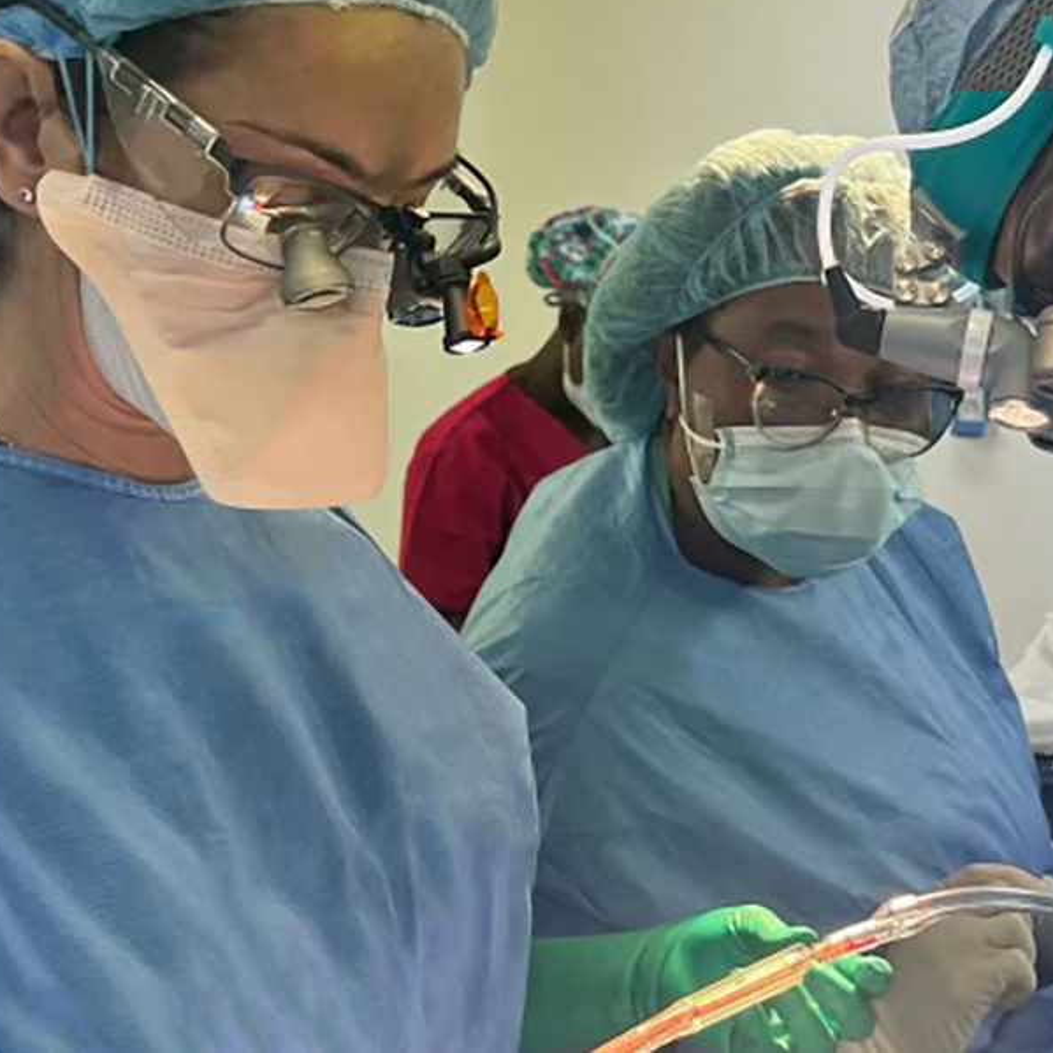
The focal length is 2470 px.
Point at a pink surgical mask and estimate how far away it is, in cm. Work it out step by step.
Location: (234, 345)
Endpoints: (53, 171), (382, 484)
Size in the image = sqrt((382 - 53)^2 + (484 - 171)^2) = 454 px
Actual size ≈ 16.1 cm
Distance = focal length * actual size / size in the image = 2470 * 16.1 / 454 = 87.6 cm
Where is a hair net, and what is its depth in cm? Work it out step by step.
Location: (732, 254)
Endpoints: (584, 359), (893, 157)
Size in the image = sqrt((893 - 584)^2 + (359 - 157)^2) = 369 px
Actual size ≈ 18.3 cm
Distance = focal length * actual size / size in the image = 2470 * 18.3 / 369 = 122.5 cm
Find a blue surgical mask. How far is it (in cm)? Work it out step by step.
Location: (802, 494)
Endpoints: (688, 466), (911, 515)
Size in the image = sqrt((911 - 688)^2 + (515 - 466)^2) = 228 px
Actual size ≈ 11.2 cm
Distance = focal length * actual size / size in the image = 2470 * 11.2 / 228 = 121.3 cm
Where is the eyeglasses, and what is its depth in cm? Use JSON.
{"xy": [287, 199], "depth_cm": 86.5}
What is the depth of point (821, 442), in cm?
119.7
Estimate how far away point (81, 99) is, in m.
0.859
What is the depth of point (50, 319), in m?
0.878
